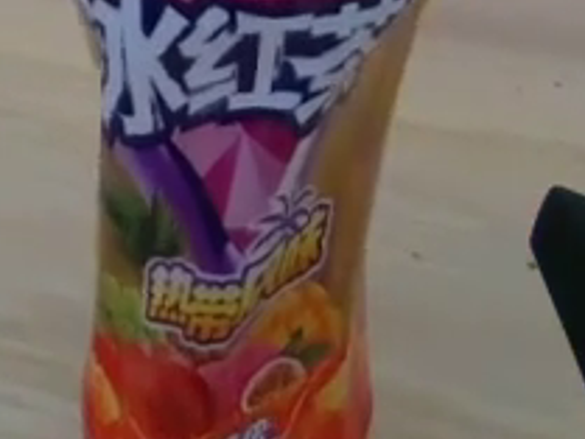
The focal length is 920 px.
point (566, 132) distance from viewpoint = 368 millimetres
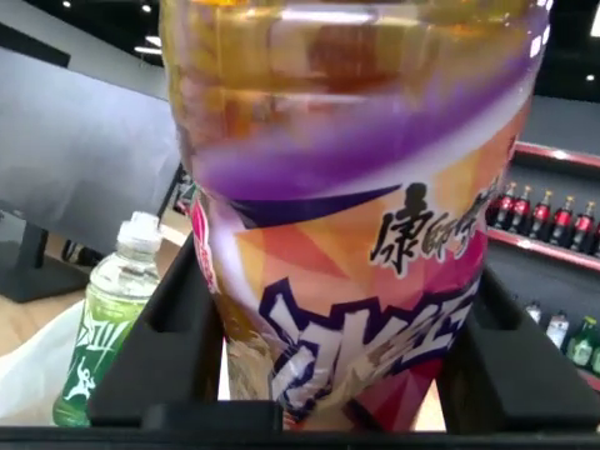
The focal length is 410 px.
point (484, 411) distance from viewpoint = 71 millimetres
